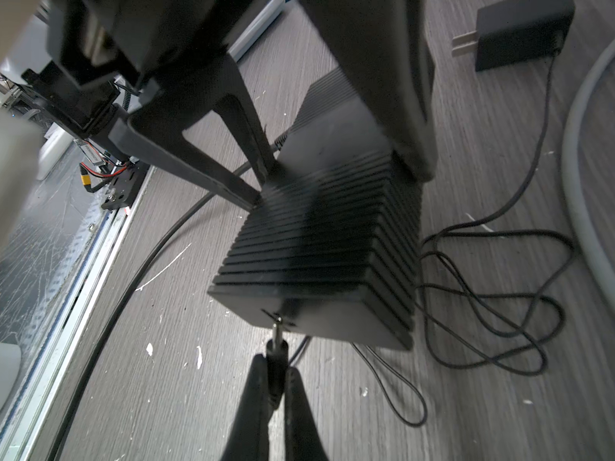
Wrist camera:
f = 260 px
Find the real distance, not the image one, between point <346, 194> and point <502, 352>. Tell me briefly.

The real-world distance between point <346, 194> and point <502, 352> is approximately 117 millimeters.

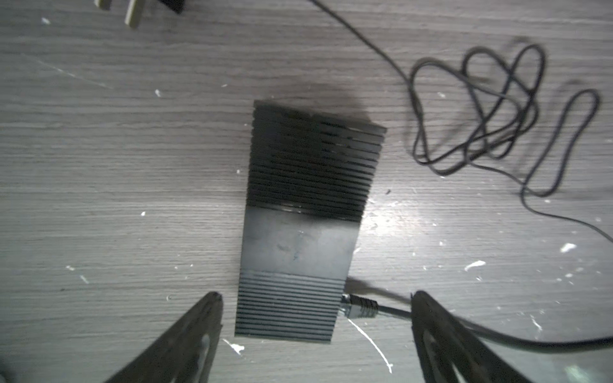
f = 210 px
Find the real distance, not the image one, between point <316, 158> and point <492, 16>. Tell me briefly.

The real-world distance between point <316, 158> and point <492, 16> is approximately 123 millimeters.

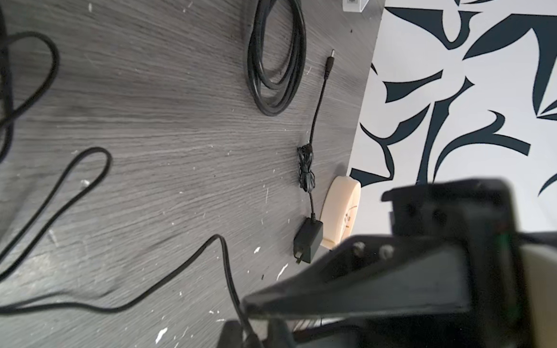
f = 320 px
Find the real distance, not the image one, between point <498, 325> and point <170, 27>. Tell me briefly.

The real-world distance between point <498, 325> and point <170, 27> is approximately 184 millimeters.

